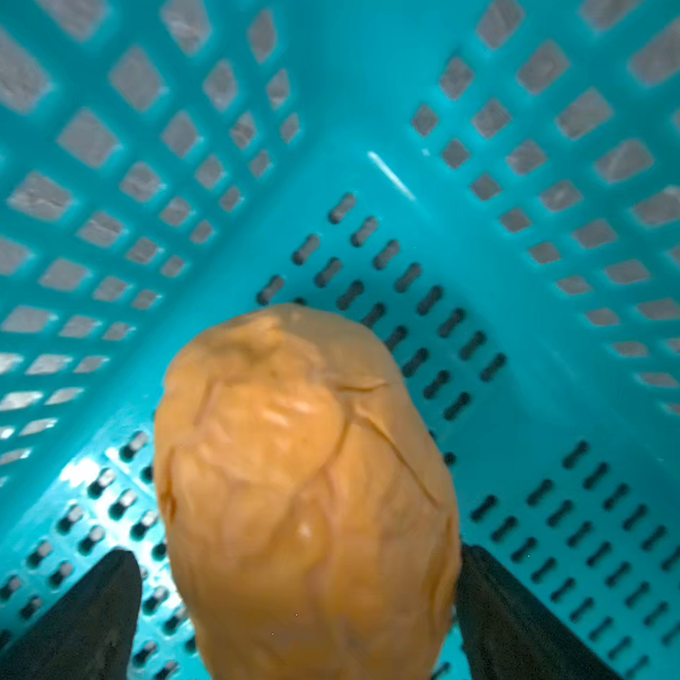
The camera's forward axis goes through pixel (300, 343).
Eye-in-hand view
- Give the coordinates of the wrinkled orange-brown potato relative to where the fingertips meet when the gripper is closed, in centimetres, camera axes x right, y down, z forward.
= 0.2, -2.4, -2.4
